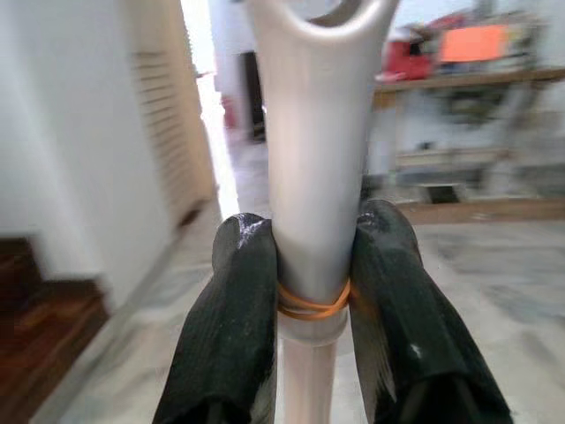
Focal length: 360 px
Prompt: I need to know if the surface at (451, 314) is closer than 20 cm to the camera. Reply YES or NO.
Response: YES.

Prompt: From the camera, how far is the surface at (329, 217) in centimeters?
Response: Estimated at 7.6 cm.

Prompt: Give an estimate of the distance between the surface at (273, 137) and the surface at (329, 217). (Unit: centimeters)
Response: They're about 2.0 cm apart.

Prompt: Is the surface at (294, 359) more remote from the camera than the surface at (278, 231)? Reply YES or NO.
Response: YES.

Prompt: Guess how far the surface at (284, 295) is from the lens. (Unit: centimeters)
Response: I'd estimate 8.9 cm.

